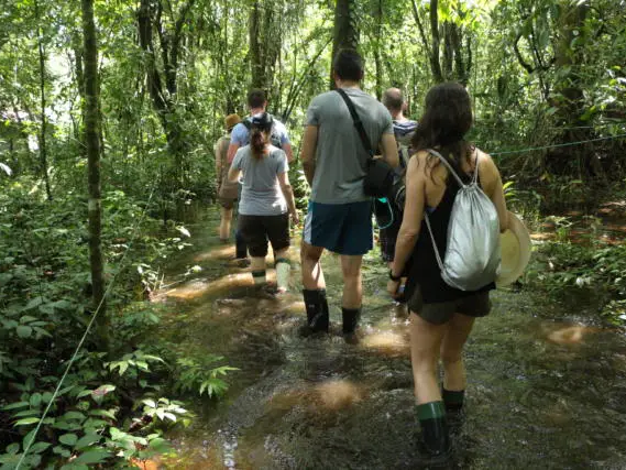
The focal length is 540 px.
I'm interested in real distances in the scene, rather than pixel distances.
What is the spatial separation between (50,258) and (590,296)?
17.6 ft

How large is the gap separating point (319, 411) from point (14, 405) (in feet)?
5.75

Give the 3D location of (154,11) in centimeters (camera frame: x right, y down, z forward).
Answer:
(-362, -510, 1229)

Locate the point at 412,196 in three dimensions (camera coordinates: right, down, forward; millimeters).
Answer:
(518, -202, 2829)

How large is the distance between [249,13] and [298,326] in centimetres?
1193

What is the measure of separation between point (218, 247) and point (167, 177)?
3896 millimetres

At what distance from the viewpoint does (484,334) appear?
15.5 feet

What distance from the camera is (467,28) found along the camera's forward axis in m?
18.7

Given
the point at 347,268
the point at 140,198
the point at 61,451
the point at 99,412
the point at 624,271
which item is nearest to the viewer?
the point at 61,451

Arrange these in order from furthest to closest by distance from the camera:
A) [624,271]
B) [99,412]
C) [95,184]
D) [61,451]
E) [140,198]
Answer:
[140,198] > [624,271] > [95,184] > [99,412] > [61,451]

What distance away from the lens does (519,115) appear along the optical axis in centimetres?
1382

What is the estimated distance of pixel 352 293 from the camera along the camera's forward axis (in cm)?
462

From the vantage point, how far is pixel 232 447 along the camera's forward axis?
3107 mm

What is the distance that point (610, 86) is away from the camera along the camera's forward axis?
671cm

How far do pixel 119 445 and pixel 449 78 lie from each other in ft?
49.8

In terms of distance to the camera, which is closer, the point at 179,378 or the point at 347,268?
the point at 179,378

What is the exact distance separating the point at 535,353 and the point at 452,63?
1618 cm

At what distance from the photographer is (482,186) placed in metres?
2.92

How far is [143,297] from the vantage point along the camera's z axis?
587 cm

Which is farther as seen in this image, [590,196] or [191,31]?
[191,31]

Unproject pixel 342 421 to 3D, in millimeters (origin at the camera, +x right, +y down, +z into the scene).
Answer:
(184, 1155, 3349)

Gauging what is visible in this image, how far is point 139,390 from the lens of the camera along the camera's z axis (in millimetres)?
3653

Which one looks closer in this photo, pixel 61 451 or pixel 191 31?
pixel 61 451
